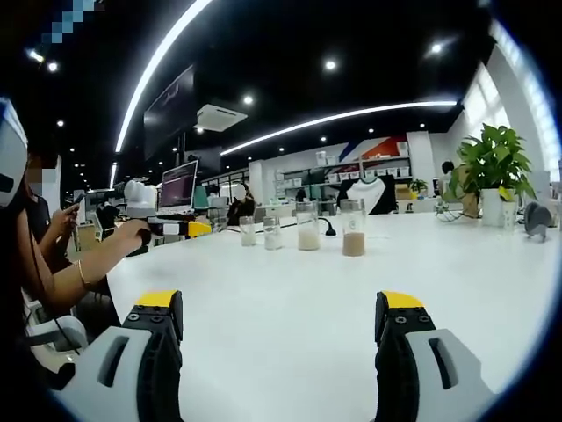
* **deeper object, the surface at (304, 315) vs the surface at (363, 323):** the surface at (304, 315)
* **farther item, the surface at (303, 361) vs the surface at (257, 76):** the surface at (257, 76)
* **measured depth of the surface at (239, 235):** 76.9 cm
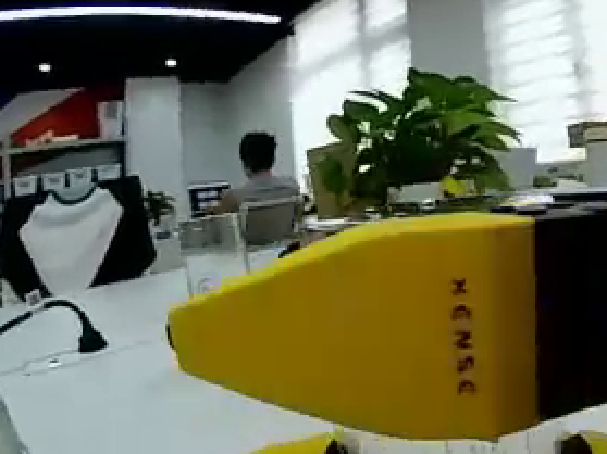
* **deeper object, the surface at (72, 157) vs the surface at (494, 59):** the surface at (72, 157)
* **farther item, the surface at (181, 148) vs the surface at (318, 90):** the surface at (181, 148)
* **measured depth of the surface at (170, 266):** 276.2 cm
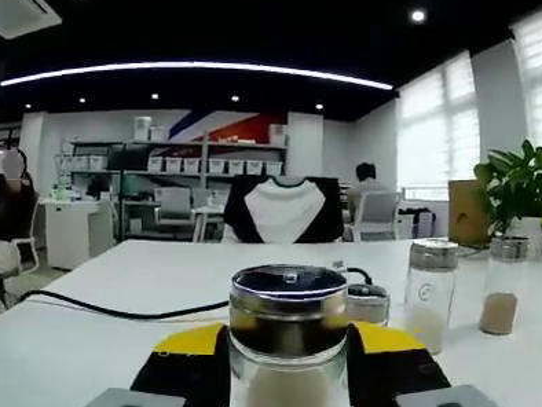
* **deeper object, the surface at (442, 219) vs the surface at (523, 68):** the surface at (442, 219)
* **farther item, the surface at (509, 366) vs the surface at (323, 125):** the surface at (323, 125)
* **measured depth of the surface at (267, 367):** 9.0 cm
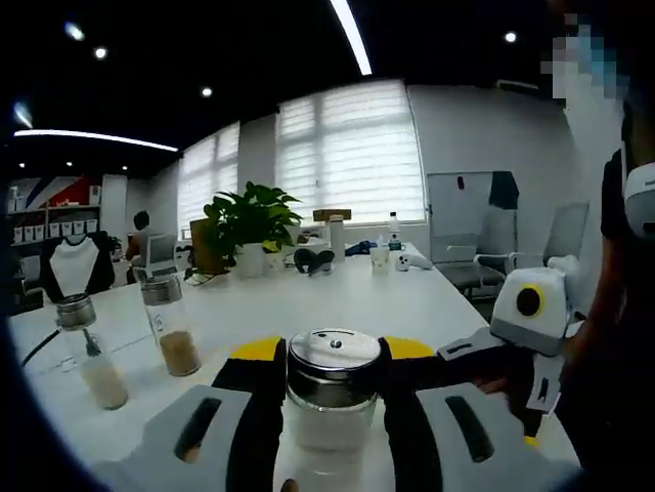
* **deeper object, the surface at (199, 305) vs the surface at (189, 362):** the surface at (199, 305)
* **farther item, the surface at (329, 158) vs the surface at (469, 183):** the surface at (329, 158)
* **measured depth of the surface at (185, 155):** 312.2 cm
